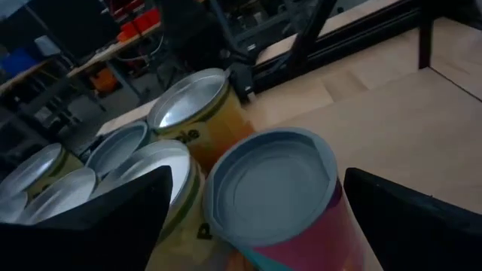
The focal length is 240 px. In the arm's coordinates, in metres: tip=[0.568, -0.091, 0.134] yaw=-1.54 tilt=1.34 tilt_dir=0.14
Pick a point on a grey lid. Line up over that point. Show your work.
Grey lid: at (271, 184)
Where the gripper would land: (265, 181)
Offset right in the picture ≈ 0.003 m
Offset up in the picture ≈ -0.002 m
Picture right, in the arm's axes = (cos(yaw), sin(yaw)) = (cos(-1.54), sin(-1.54)) = (0.031, -1.000)
Picture up, in the arm's axes = (-sin(yaw), cos(yaw)) = (1.000, 0.031)
Move = offset right × picture right + offset up × picture up = 0.003 × (0.031, -1.000) + (-0.002) × (1.000, 0.031) = (-0.002, -0.003) m
Goal = tip + move = (0.568, -0.091) + (-0.002, -0.003) = (0.566, -0.094) m
Length of the move = √((-0.002)² + (-0.003)²) = 0.004 m
Already lined up (within 0.02 m)? 0.004 < 0.02, so yes
